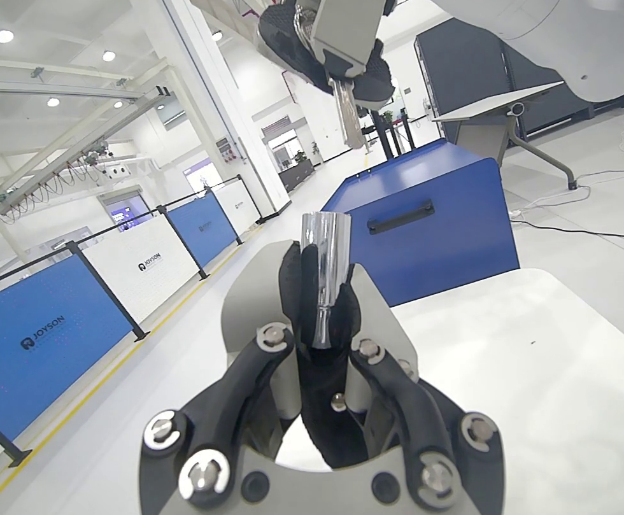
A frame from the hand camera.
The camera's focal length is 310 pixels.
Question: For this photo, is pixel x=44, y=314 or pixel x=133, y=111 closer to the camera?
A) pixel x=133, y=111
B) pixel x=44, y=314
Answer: B)

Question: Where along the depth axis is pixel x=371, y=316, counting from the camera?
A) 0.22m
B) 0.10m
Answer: B)

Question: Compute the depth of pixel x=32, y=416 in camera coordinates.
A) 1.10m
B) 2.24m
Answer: B)

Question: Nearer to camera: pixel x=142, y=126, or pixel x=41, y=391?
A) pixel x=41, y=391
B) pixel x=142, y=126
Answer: A)

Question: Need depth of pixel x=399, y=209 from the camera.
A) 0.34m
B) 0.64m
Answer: B)

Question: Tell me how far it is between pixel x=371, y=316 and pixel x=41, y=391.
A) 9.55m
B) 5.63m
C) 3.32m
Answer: C)

